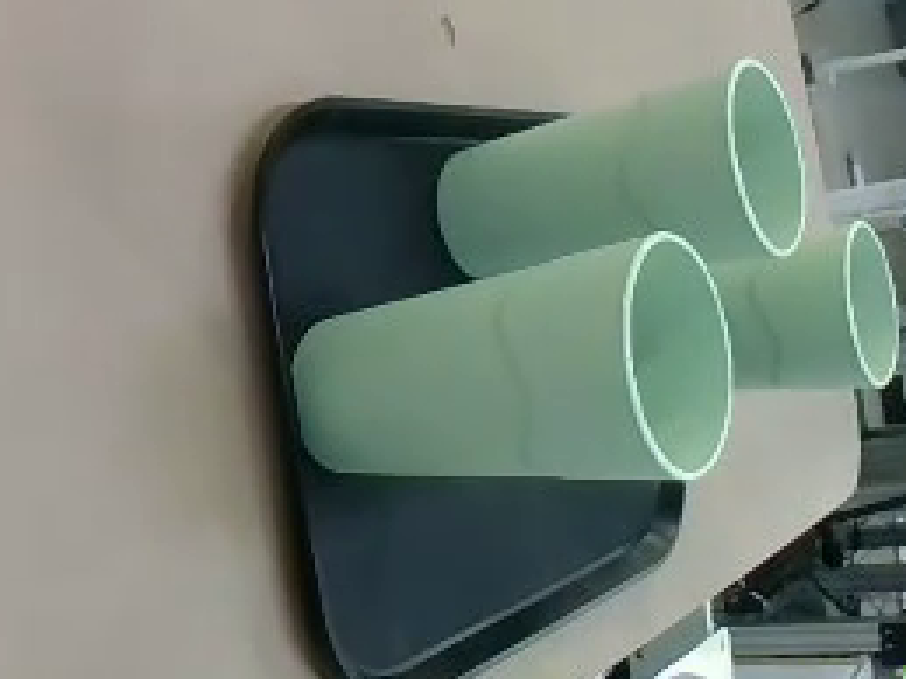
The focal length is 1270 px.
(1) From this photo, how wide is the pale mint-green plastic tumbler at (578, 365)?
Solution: About 71 mm.
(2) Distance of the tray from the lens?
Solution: About 568 mm.
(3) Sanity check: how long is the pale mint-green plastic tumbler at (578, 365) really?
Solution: About 170 mm.
